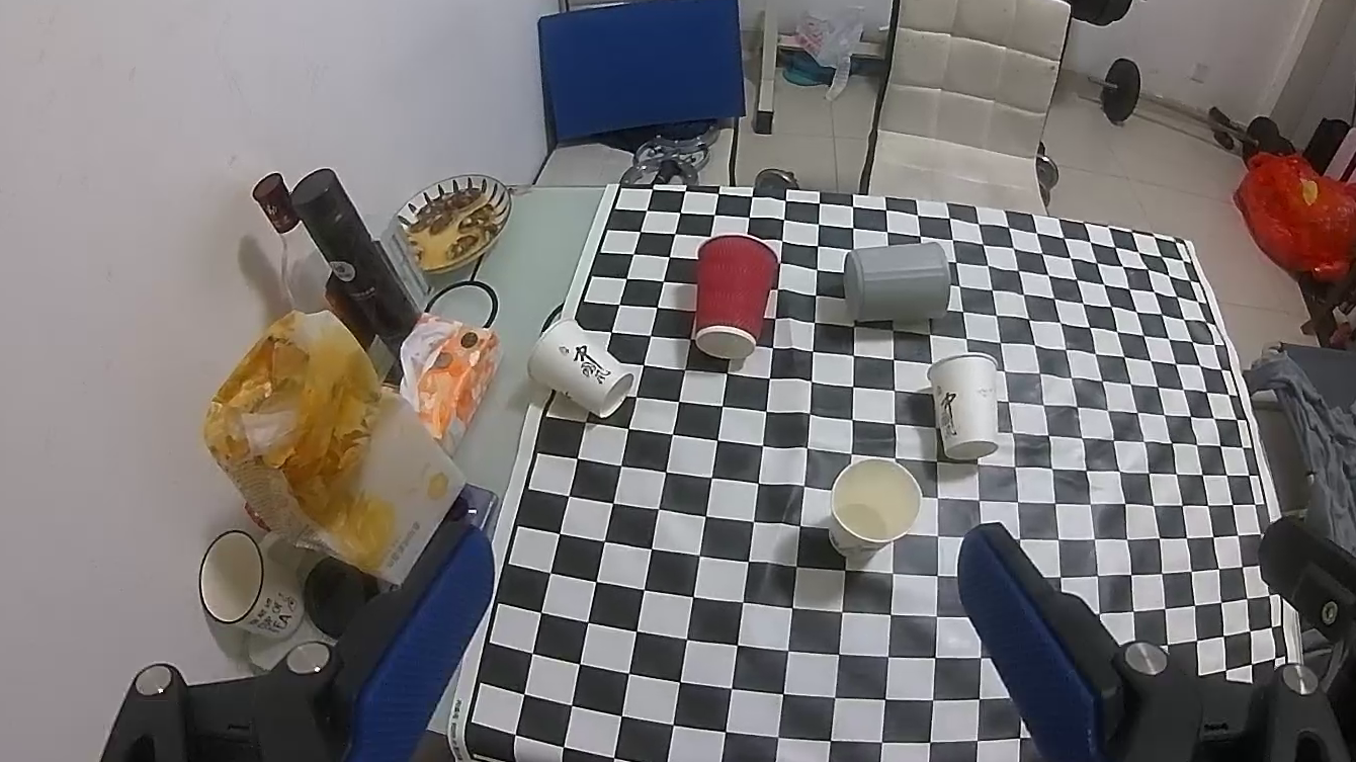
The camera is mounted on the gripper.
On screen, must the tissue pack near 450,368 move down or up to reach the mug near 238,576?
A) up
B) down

B

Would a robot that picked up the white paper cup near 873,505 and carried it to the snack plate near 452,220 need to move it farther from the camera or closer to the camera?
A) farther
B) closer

A

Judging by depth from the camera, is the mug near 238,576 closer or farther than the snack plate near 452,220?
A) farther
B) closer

B

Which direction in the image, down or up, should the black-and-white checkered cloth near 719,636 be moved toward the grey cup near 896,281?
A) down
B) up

B

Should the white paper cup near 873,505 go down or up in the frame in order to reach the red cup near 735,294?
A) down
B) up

B

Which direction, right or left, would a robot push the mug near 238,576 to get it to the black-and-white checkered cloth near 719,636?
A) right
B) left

A

